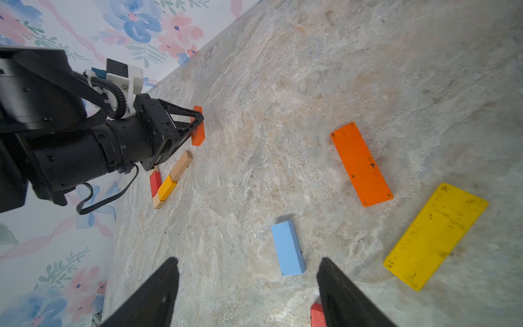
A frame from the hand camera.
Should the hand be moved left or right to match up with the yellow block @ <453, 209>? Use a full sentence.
Compared with the jaws, the yellow block @ <453, 209> is off to the right.
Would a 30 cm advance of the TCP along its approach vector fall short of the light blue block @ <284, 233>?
No.
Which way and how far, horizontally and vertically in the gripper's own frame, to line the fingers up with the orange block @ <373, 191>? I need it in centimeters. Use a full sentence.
To line the gripper up with the orange block @ <373, 191> in its own frame, it should move 13.2 cm to the right and 2.6 cm down.
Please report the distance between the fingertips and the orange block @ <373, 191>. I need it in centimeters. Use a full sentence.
The distance from the fingertips to the orange block @ <373, 191> is 16.9 cm.
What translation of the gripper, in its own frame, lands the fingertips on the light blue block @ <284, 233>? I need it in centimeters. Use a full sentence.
The hand-frame displacement from the fingertips to the light blue block @ <284, 233> is 4.5 cm to the right, 10.1 cm down and 11.9 cm forward.
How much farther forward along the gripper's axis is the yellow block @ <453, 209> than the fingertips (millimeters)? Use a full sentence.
Looking down the gripper's axis, the fingertips are behind the yellow block @ <453, 209> by 65 mm.
